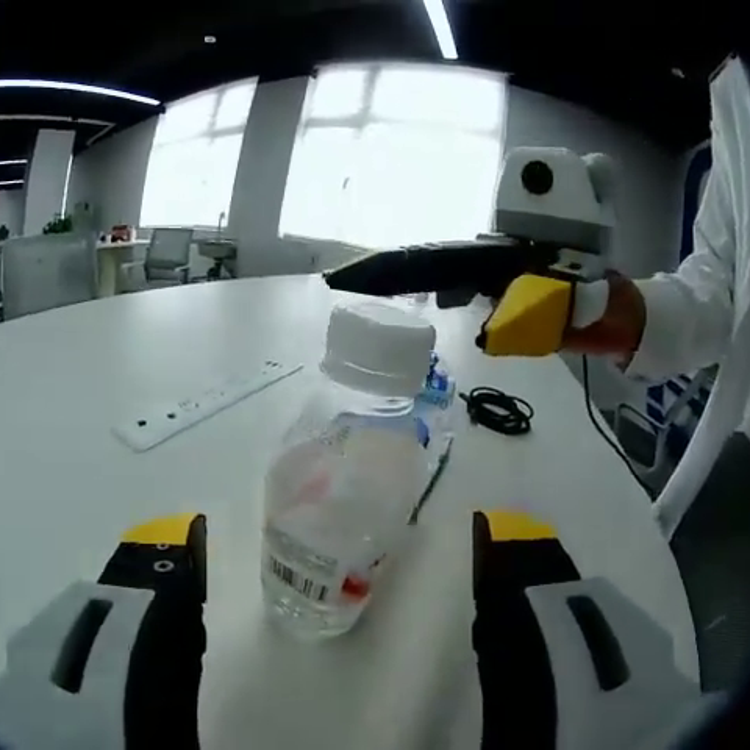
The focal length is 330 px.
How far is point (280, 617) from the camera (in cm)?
14.5
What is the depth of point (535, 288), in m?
0.096
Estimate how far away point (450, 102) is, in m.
1.824
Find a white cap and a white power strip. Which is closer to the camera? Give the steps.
White cap: at (380, 344), depth ≈ 8.5 cm
White power strip: at (158, 422), depth ≈ 29.9 cm
Compare the depths: 8.5 < 29.9
Closer: white cap
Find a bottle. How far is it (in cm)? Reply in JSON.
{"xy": [349, 469], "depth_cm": 9.3}
